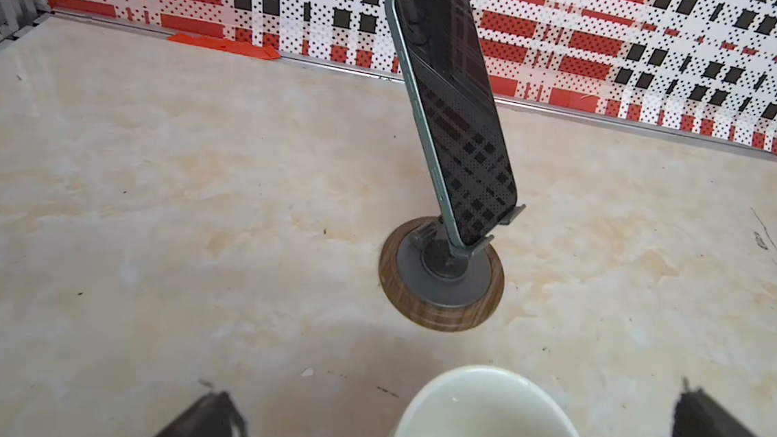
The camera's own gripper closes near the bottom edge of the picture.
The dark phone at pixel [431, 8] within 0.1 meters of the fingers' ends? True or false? false
